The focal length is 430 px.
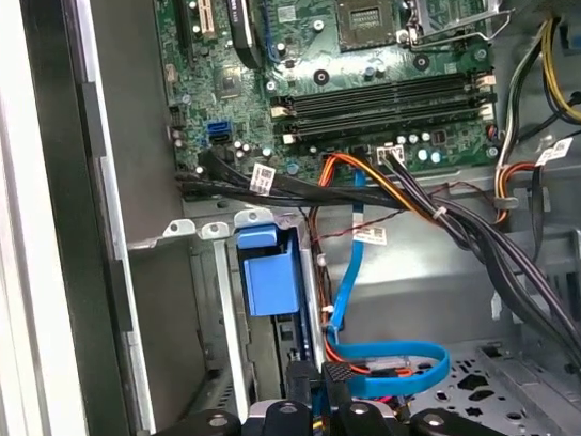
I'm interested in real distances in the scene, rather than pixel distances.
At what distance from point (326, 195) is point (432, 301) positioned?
148 mm

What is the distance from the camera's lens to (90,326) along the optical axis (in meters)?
0.178

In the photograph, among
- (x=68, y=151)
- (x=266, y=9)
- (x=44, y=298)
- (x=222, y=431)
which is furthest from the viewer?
(x=44, y=298)

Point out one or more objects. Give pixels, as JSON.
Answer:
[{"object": "blue data cable", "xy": [401, 385]}]

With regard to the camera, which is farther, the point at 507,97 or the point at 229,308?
the point at 507,97

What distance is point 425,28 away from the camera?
1.006ft

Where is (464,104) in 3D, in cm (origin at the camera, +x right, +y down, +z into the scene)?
(12.6, -8.3, 30.6)

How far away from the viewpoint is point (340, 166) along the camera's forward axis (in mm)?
295

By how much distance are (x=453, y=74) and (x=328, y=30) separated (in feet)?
0.322

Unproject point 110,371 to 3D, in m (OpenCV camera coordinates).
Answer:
(-0.077, 0.065, 0.179)

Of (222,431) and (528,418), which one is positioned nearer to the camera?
(222,431)

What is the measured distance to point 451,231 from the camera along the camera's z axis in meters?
0.263

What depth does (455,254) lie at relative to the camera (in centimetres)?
33.9

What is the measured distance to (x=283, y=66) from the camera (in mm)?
323

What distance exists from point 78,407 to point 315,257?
0.875ft

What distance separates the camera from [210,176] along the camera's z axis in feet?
1.054

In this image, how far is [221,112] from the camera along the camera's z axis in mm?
327

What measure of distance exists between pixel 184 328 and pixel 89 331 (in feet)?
0.424
